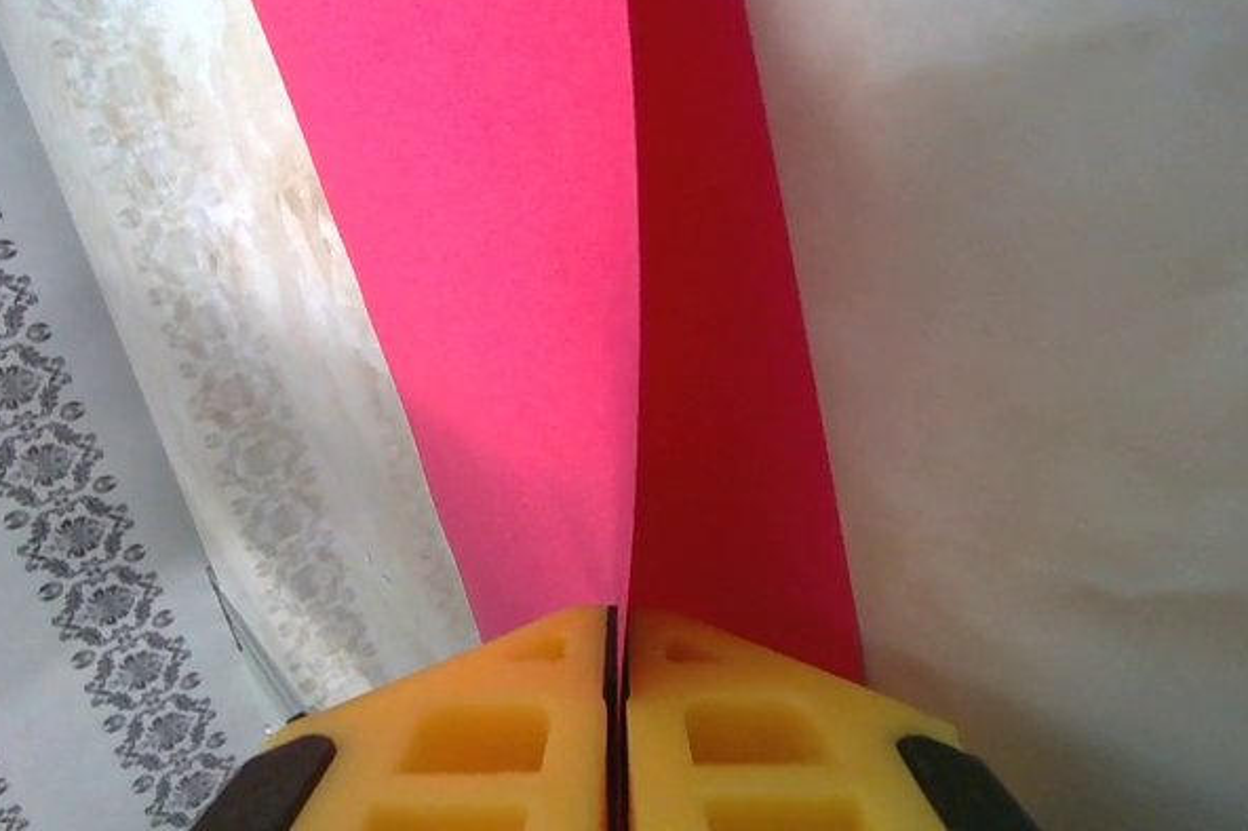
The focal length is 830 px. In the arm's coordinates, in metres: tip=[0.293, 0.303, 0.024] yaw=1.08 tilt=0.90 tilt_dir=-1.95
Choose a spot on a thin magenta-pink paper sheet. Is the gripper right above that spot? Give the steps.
Thin magenta-pink paper sheet: pixel (500, 241)
Spot straight below the gripper: (705, 590)
Offset right in the image: about -0.033 m
Offset up in the image: about 0.036 m
Image right, in the arm's axes = (cos(yaw), sin(yaw)) = (cos(1.08), sin(1.08)) = (0.471, 0.882)
Image up, in the arm's axes = (-sin(yaw), cos(yaw)) = (-0.882, 0.471)
Move = offset right * image right + offset up * image up = -0.033 * (0.471, 0.882) + 0.036 * (-0.882, 0.471) = (-0.047, -0.012) m
Target = tip + move = (0.293, 0.303) + (-0.047, -0.012) = (0.246, 0.291) m
Distance to move = sqrt((-0.047)^2 + (-0.012)^2) = 0.049 m
Lined up (within 0.02 m)? 0.049 >= 0.02, so no
